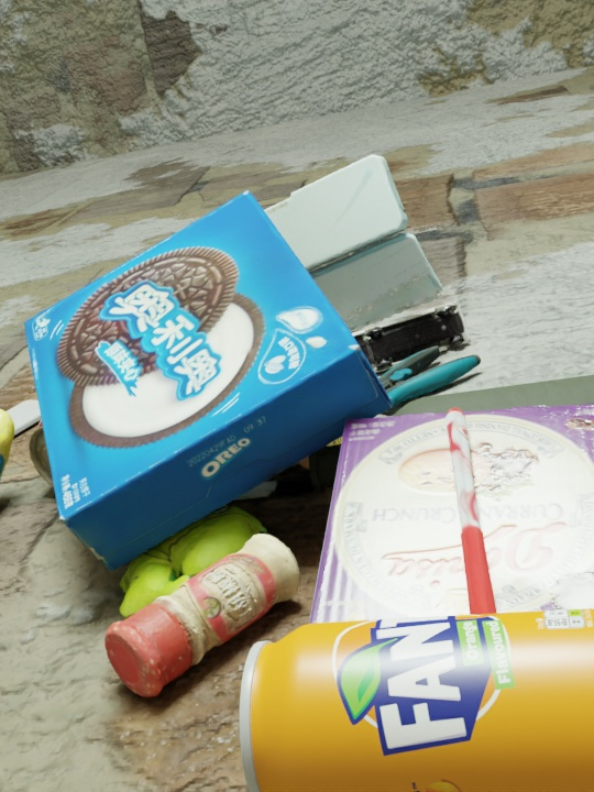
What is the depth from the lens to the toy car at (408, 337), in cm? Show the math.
Edge pixels: (362, 349), (463, 319)
Real span across the line of sight ≈ 9.1 cm
Apparent span = √((463 − 362)² + (349 − 319)²) = 105 px
Focal length ≈ 1010 px
Depth = focal length × real span ÷ apparent span = 1010 × 9.1 ÷ 105 = 87.5 cm
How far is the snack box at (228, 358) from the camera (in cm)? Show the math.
Edge pixels: (53, 494), (345, 322)
Real span across the line of sight ≈ 22.2 cm
Apparent span = √((345 − 53)² + (494 − 322)²) = 339 px
Depth = focal length × real span ÷ apparent span = 1010 × 22.2 ÷ 339 = 66.1 cm
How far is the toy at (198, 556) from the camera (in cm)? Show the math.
Edge pixels: (119, 606), (260, 521)
Real span across the line of sight ≈ 9.7 cm
Apparent span = √((260 − 119)² + (606 − 521)²) = 165 px
Depth = focal length × real span ÷ apparent span = 1010 × 9.7 ÷ 165 = 59.4 cm
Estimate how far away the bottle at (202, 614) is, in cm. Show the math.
Edge pixels: (116, 674), (290, 549)
Real span across the line of sight ≈ 11.3 cm
Apparent span = √((290 − 116)² + (674 − 549)²) = 214 px
Depth = focal length × real span ÷ apparent span = 1010 × 11.3 ÷ 214 = 53.3 cm
